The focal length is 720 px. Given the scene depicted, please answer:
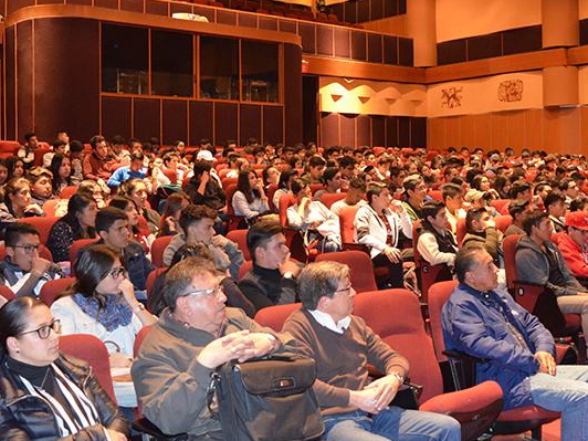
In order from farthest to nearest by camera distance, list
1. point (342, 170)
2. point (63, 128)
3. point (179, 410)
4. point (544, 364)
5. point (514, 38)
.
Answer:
1. point (514, 38)
2. point (63, 128)
3. point (342, 170)
4. point (544, 364)
5. point (179, 410)

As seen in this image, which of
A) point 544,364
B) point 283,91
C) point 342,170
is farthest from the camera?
point 283,91

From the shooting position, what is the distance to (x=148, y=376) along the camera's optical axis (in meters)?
2.31

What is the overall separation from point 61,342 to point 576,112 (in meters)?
15.0

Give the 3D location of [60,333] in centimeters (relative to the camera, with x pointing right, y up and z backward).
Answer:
(-90, -44, -282)

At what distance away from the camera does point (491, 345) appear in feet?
9.85

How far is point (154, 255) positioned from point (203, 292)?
7.70ft

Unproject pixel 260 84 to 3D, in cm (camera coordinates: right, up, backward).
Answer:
(-61, 250, -1330)

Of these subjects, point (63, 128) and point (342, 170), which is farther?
point (63, 128)

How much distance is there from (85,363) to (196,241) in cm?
159

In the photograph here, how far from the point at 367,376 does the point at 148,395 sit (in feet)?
2.79

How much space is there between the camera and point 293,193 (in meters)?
6.99

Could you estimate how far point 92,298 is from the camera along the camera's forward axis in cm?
298

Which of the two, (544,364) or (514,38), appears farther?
(514,38)

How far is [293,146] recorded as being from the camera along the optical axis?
13.3 m

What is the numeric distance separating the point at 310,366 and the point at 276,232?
4.27ft

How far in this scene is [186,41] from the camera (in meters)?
12.3

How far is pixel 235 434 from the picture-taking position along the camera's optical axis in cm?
219

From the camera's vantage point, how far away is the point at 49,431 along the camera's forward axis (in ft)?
7.02

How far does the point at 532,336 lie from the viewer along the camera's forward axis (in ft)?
10.9

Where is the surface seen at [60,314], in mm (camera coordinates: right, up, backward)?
(-924, -373, -2893)

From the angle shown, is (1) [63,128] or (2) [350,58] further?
(2) [350,58]

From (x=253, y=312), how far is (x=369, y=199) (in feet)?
7.97
